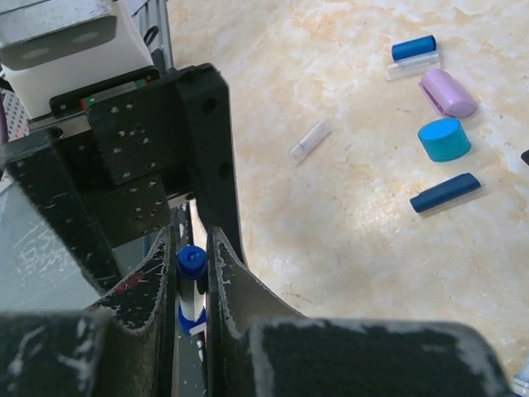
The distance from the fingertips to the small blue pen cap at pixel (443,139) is 20.0cm.
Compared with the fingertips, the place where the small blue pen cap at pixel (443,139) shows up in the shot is higher.
